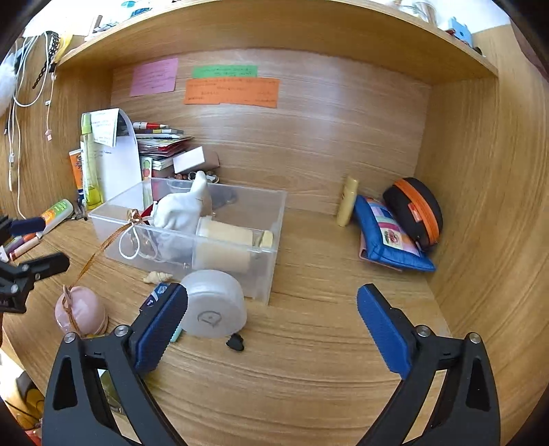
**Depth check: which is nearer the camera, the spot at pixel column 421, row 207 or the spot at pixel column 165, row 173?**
spot at pixel column 421, row 207

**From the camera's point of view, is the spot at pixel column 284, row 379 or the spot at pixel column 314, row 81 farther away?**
spot at pixel column 314, row 81

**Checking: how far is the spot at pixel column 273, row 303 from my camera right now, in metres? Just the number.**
0.234

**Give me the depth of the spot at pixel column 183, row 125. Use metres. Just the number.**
0.414

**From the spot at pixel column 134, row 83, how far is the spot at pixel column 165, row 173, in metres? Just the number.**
0.298

